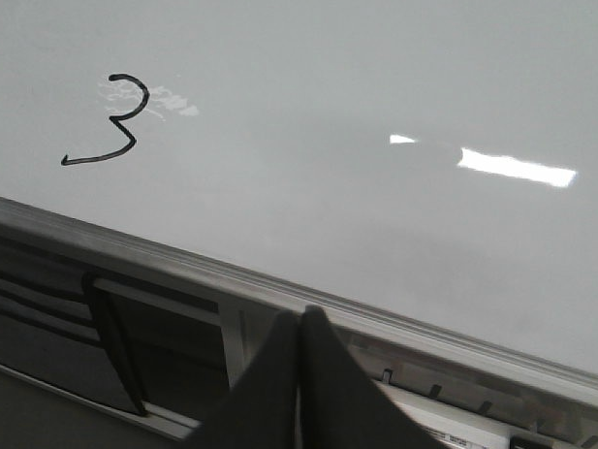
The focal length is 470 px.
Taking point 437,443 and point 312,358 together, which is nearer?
point 437,443

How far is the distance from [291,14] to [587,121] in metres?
0.174

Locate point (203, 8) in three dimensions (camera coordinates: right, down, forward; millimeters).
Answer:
(-60, -134, 294)

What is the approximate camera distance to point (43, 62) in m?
0.331

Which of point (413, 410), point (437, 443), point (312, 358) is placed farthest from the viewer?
point (413, 410)

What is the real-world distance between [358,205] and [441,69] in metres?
0.089

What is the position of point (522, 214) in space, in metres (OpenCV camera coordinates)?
(0.124, -0.005, 0.264)

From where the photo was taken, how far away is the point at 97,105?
1.066 ft

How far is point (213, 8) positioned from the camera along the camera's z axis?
0.959ft

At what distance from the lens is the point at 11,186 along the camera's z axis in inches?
13.91

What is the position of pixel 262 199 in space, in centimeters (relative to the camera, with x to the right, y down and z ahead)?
(-2.4, -1.6, 30.3)

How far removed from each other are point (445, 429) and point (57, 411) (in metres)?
0.999

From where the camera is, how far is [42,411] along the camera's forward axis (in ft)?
3.591

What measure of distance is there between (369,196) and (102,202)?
0.188m

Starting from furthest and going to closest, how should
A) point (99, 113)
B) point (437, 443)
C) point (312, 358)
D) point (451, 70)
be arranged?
point (99, 113) > point (451, 70) > point (312, 358) > point (437, 443)

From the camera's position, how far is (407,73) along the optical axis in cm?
26.8

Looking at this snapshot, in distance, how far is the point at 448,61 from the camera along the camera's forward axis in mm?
261

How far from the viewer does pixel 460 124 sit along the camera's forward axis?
26.4 cm

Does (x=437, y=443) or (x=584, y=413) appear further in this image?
(x=584, y=413)

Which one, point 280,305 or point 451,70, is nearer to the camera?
point 451,70

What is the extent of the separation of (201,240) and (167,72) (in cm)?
11.1

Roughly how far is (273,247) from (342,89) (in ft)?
0.351

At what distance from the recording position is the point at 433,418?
401 mm
